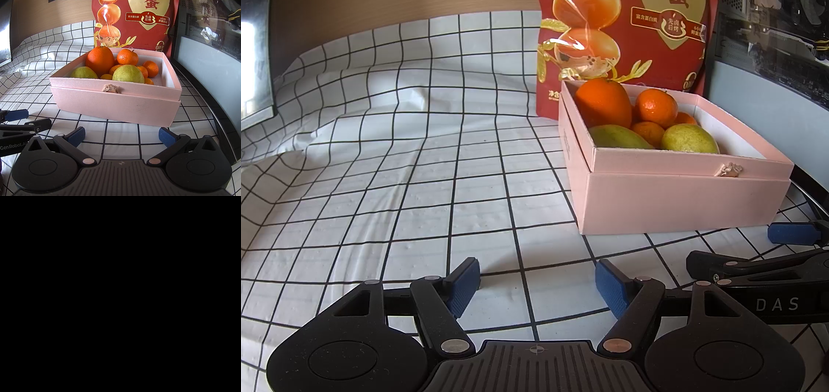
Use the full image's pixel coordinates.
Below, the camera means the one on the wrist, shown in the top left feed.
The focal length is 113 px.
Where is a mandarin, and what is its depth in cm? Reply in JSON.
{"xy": [127, 57], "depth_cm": 23.0}
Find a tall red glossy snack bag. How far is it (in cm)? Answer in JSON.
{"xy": [135, 24], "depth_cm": 24.2}
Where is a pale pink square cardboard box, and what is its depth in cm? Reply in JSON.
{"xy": [114, 105], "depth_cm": 15.0}
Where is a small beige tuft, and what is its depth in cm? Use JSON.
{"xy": [111, 88], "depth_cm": 13.7}
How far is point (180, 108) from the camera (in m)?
0.193
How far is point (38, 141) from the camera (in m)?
0.064
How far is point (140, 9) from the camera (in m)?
0.215
